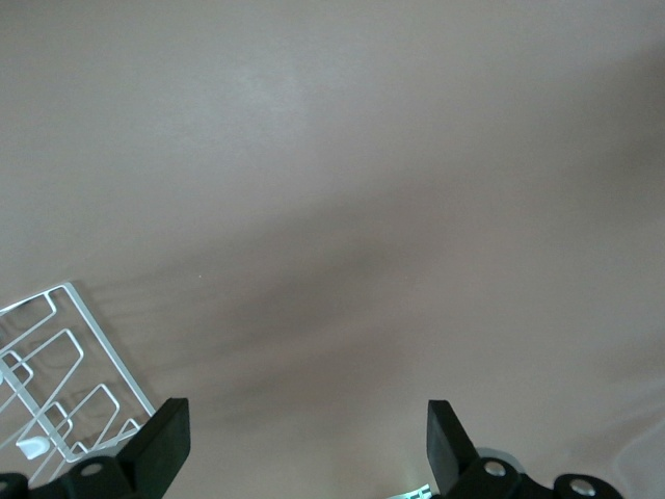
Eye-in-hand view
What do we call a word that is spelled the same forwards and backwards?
A word spelled the same in both directions is called a palindrome.
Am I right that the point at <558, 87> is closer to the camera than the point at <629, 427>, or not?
Yep.
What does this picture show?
It shows a plain greyish-beige surface with soft shadows, a white wire rack at the lower left, and two black gripper fingers at the bottom edge.
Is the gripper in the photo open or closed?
The gripper is open, with a wide gap between its two black fingers.
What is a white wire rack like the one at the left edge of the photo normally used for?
It is normally used for holding items such as dishes so they can drain or stay organised.
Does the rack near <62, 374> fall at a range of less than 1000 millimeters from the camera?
Yep.
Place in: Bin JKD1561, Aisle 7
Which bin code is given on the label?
JKD1561
